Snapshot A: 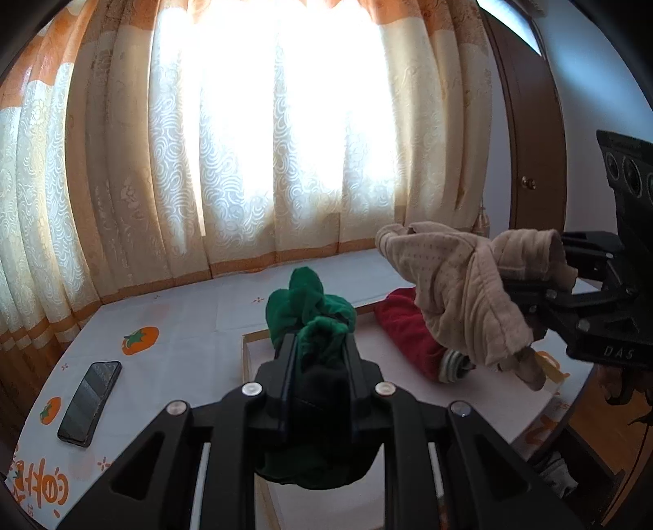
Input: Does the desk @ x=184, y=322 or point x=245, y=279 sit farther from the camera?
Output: point x=245, y=279
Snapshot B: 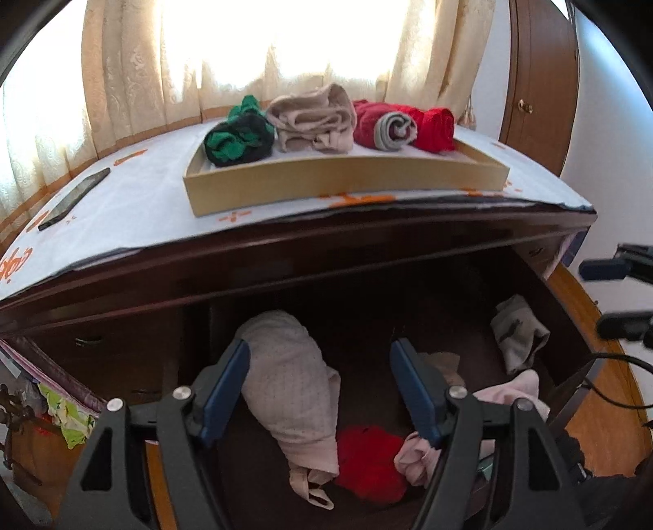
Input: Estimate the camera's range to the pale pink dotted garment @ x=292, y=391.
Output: 0.171 m
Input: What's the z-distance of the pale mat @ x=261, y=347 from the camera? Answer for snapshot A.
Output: 0.304 m
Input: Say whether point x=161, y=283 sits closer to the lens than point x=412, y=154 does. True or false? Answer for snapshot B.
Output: true
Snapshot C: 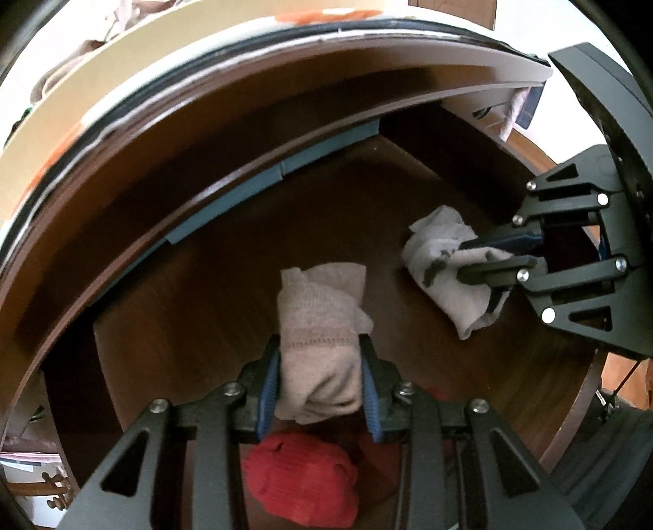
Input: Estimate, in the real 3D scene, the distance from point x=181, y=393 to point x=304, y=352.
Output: 0.141 m
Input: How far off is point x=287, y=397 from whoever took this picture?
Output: 0.088 m
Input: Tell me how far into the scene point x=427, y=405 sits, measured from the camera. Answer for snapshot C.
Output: 0.061 m
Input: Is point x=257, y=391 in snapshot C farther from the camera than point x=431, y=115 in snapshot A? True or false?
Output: false
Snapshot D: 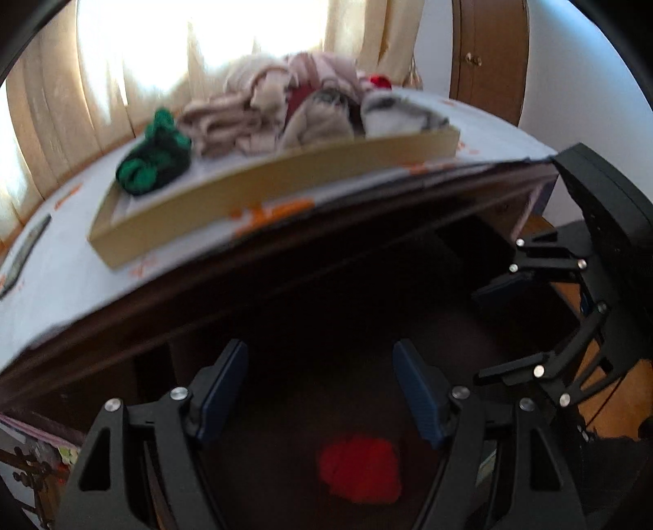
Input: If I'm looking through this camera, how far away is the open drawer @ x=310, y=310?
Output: 0.277 m
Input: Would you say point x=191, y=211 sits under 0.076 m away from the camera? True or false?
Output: false
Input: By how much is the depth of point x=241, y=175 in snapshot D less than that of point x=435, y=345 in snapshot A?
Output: 0.101 m
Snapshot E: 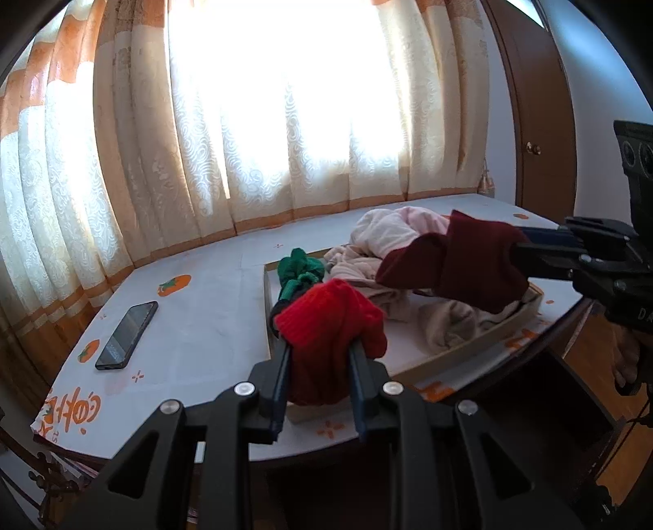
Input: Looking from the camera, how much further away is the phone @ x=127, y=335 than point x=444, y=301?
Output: 0.085 m
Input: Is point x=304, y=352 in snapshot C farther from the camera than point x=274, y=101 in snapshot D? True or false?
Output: false
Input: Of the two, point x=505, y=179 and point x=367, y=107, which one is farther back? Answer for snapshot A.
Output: point x=505, y=179
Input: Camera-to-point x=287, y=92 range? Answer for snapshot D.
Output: 0.203 m
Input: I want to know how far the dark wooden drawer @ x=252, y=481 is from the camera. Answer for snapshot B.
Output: 0.147 m
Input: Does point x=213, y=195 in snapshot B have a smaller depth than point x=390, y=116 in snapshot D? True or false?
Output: true
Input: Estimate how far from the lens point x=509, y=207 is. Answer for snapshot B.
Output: 0.190 m
